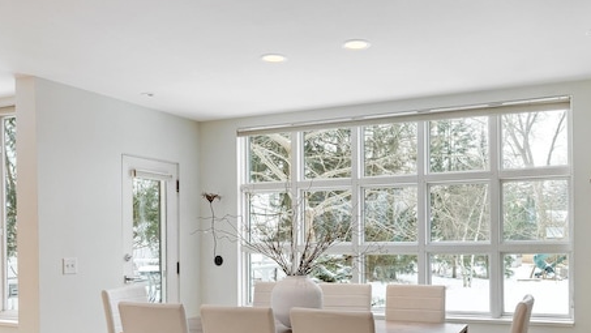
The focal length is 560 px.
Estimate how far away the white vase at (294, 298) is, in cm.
332.6
